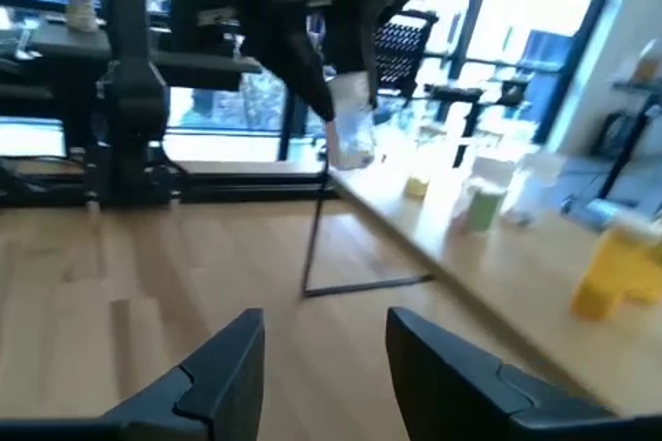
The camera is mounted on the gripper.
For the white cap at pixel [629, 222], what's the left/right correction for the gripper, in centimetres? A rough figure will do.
17 cm right
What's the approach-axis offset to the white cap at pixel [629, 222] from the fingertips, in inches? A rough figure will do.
5 in
